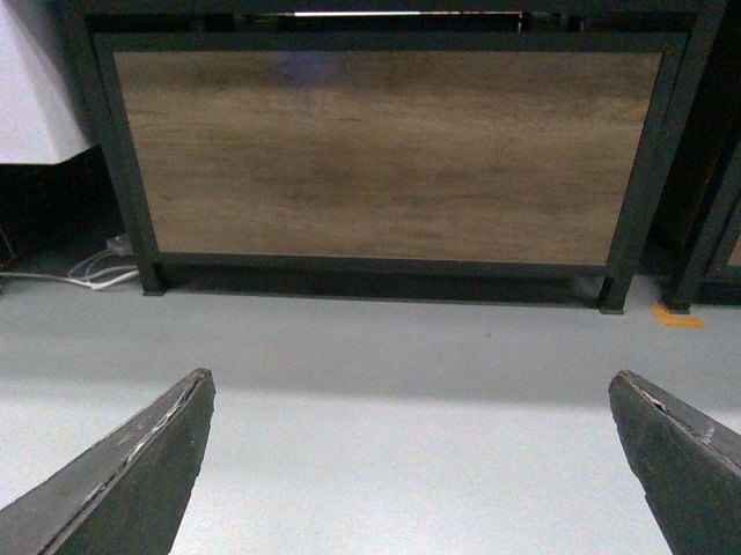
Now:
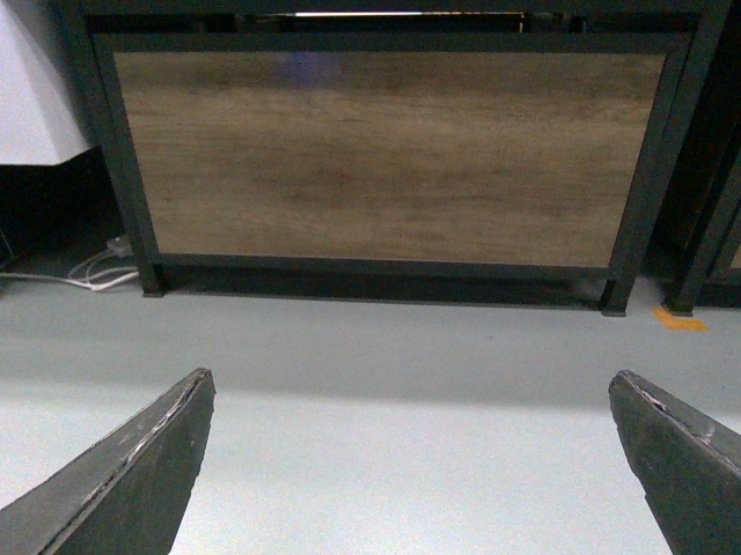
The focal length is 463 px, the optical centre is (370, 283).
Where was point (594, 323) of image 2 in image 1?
[592, 321]
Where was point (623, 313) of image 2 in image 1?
[621, 311]
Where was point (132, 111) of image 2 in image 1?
[132, 110]
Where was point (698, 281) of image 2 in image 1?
[696, 279]
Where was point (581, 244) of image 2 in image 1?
[580, 242]
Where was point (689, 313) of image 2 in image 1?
[686, 311]
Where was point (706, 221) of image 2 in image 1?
[704, 219]
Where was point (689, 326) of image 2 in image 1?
[686, 324]
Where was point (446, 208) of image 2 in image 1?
[445, 207]
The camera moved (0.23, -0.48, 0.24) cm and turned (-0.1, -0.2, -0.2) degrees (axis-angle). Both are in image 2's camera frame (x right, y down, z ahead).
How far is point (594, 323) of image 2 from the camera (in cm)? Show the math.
In image 1: (592, 321)
Lens distortion: small
Corrected for the turn = (592, 321) rotated by (0.1, 0.2, 0.2) degrees = (594, 321)
Parallax in y = 321 - 323 = -2 px, too small to triangulate
Depth by eye ≈ 97.2 cm
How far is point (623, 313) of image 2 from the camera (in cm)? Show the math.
In image 1: (621, 311)
Lens distortion: small
Corrected for the turn = (621, 311) rotated by (0.1, 0.2, 0.2) degrees = (623, 311)
Parallax in y = 311 - 313 = -2 px, too small to triangulate
Depth by eye ≈ 99.9 cm
